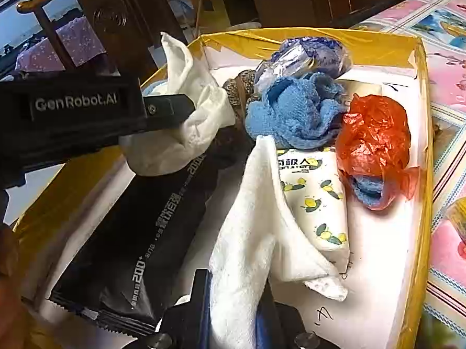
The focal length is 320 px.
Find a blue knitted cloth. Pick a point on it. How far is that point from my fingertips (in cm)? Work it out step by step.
Where the fingertips would meet: at (227, 283), depth ≈ 12.9 cm
Blue knitted cloth: at (301, 111), depth ≈ 16.7 cm
Ahead = object depth - fingertip depth = 16.7 - 12.9 = 3.8 cm
Right of the fingertips ≈ 4.0 cm
Down from the fingertips ≈ -8.2 cm
Total distance = sqrt(ahead^2 + right^2 + down^2) = sqrt(3.8^2 + 4.0^2 + (-8.2)^2) = 9.9 cm
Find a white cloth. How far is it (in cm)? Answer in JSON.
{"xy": [260, 240], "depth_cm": 10.9}
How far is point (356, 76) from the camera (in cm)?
26.0
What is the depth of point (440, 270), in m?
0.13
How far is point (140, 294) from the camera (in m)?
0.14
